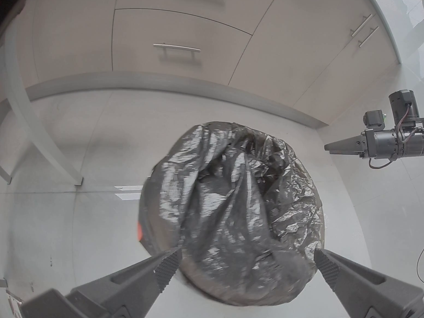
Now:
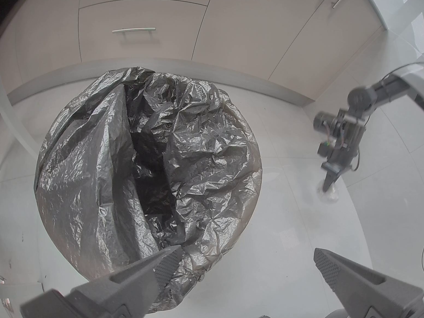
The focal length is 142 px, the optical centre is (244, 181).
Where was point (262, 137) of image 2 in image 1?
hidden
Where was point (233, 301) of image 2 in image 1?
[269, 307]
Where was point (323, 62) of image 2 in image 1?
[341, 93]
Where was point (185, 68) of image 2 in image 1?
[219, 90]
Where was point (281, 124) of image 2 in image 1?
[300, 149]
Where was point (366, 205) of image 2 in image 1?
[370, 223]
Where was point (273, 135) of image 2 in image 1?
hidden
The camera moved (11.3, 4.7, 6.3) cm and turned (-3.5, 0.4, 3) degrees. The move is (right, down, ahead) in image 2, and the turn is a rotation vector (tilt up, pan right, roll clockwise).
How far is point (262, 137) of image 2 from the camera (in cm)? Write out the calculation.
Same point in image 1: hidden, so can't triangulate
Depth ≈ 57.1 cm
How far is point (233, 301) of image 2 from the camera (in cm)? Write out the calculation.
Same point in image 1: (269, 307)
Lens distortion: too large to triangulate
Depth ≈ 27.5 cm
